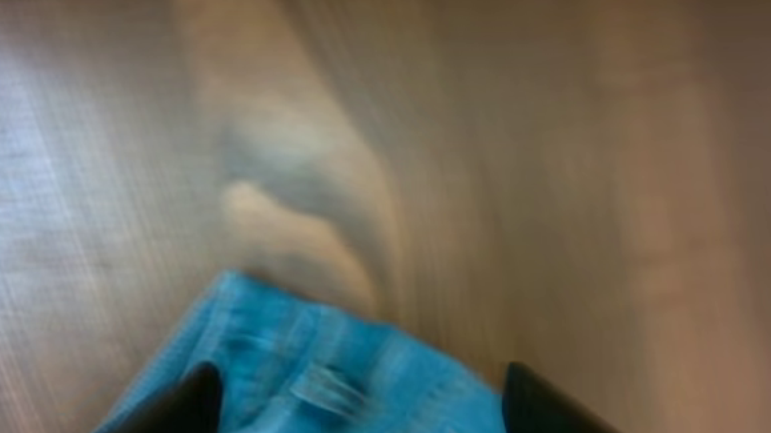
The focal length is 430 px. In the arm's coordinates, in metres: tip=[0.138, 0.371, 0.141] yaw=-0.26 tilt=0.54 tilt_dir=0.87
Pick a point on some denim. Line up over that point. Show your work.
Denim: at (346, 397)
Going straight down, the gripper lands at: (294, 296)
Offset right in the picture ≈ 0.027 m
Offset up in the picture ≈ -0.053 m
Picture right, in the arm's axes = (cos(yaw), sin(yaw)) = (cos(-0.26), sin(-0.26)) = (0.966, -0.257)
Picture up, in the arm's axes = (-sin(yaw), cos(yaw)) = (0.257, 0.966)
Move = offset right × picture right + offset up × picture up = 0.027 × (0.966, -0.257) + (-0.053) × (0.257, 0.966) = (0.012, -0.058) m
Goal = tip + move = (0.138, 0.371) + (0.012, -0.058) = (0.150, 0.313) m
Length of the move = √(0.012² + (-0.058)²) = 0.059 m
Lined up before the move (within 0.02 m)? 0.059 ≥ 0.02, so no
